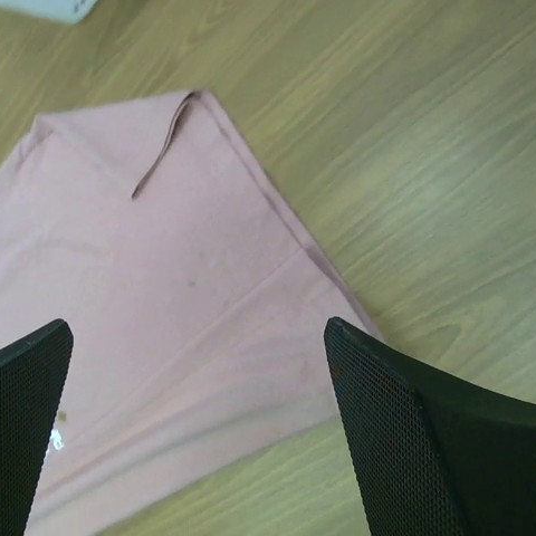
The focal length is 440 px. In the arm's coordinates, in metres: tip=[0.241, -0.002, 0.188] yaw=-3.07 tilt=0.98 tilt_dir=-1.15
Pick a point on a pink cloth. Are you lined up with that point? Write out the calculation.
Pink cloth: pixel (132, 222)
Spot straight below the gripper: (317, 303)
Gap right in the image ~ -0.156 m
Gap up in the image ~ 0.066 m
Image right, in the arm's axes = (cos(yaw), sin(yaw)) = (cos(-3.07), sin(-3.07)) = (-0.997, -0.072)
Image up, in the arm's axes = (-sin(yaw), cos(yaw)) = (0.072, -0.997)
Move = gap right * image right + gap up * image up = -0.156 * (-0.997, -0.072) + 0.066 * (0.072, -0.997) = (0.160, -0.055) m
Target = tip + move = (0.241, -0.002) + (0.160, -0.055) = (0.401, -0.057) m
Distance to move = sqrt(0.160**2 + (-0.055)**2) = 0.169 m
Lined up (within 0.02 m)? 0.169 >= 0.02, so no
